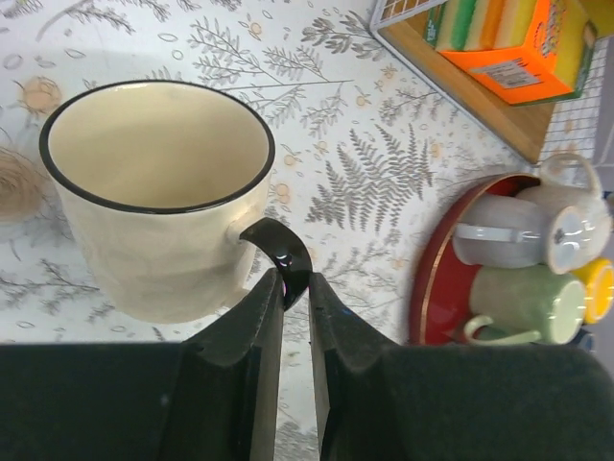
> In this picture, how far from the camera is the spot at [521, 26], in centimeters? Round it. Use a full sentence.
The range from the camera to the spot at [521, 26] is 30 centimeters.
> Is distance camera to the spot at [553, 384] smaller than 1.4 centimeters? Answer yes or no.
no
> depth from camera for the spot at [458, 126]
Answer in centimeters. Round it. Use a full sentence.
The spot at [458, 126] appears at a camera distance of 40 centimeters.
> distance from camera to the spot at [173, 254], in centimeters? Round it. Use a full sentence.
The distance between the lens and the spot at [173, 254] is 14 centimeters.
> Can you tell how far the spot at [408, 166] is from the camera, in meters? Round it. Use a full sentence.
Measured from the camera, the spot at [408, 166] is 0.37 meters away.
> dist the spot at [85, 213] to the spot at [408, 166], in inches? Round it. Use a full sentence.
From the spot at [85, 213] to the spot at [408, 166] it is 12 inches.
